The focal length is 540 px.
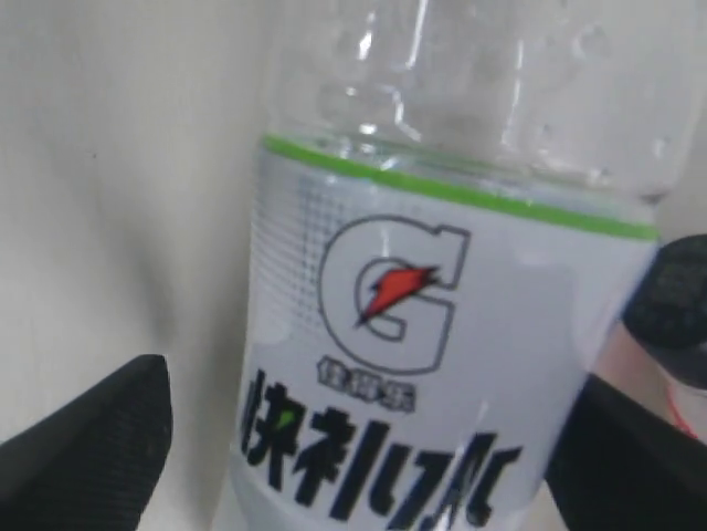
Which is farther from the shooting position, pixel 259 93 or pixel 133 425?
pixel 259 93

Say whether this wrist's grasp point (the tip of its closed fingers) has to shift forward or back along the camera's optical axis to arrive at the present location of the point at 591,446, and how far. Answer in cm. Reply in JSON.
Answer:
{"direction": "back", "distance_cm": 2.4}

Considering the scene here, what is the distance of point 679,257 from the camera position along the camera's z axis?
0.386 ft

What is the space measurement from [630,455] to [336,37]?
102 mm

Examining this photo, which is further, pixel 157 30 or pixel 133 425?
pixel 157 30

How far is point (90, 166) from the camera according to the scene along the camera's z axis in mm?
128

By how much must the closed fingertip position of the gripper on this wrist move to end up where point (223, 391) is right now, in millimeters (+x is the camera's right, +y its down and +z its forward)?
(-36, 6, 29)

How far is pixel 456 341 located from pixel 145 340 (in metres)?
0.092

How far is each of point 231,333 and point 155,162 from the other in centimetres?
4.8

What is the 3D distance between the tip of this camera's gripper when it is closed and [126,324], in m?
0.063

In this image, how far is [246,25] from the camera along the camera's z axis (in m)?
0.127

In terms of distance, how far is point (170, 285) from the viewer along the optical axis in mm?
139

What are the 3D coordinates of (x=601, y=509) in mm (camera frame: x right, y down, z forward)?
(42, 45, 93)

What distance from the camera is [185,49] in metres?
0.126

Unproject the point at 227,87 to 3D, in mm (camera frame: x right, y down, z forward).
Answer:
(-30, -37, 130)

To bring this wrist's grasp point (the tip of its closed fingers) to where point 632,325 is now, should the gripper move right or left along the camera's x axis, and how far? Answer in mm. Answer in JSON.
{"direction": "right", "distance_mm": 61}

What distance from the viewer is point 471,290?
0.078 m

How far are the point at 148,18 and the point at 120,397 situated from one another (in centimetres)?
8.2

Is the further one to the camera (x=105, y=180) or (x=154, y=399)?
(x=105, y=180)

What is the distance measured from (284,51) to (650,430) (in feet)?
0.349

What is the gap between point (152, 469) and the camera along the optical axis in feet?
0.360

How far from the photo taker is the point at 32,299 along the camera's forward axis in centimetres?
13.3

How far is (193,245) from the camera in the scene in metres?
0.138

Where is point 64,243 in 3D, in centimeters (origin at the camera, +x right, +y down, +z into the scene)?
(-6.8, 0.0, 13.1)
